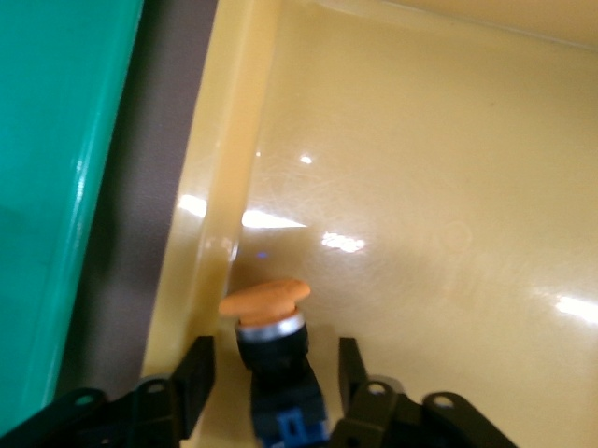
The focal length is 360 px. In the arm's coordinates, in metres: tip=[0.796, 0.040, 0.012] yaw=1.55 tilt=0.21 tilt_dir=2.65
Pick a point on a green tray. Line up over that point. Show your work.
Green tray: at (65, 49)
Going straight down, the gripper lands at: (277, 357)
Error right in the image ≈ -0.097 m
Error up in the image ≈ 0.144 m
Image right, in the arm's axes = (cos(yaw), sin(yaw)) = (cos(1.55), sin(1.55)) = (0.021, 1.000)
Image up, in the arm's axes = (-sin(yaw), cos(yaw)) = (-1.000, 0.021)
Move = error right × image right + error up × image up = -0.097 × (0.021, 1.000) + 0.144 × (-1.000, 0.021) = (-0.146, -0.094) m
Goal = tip + move = (0.796, 0.040) + (-0.146, -0.094) = (0.650, -0.054) m
Length of the move = √((-0.146)² + (-0.094)²) = 0.174 m
Lined up before moving (within 0.02 m)? 0.174 ≥ 0.02, so no
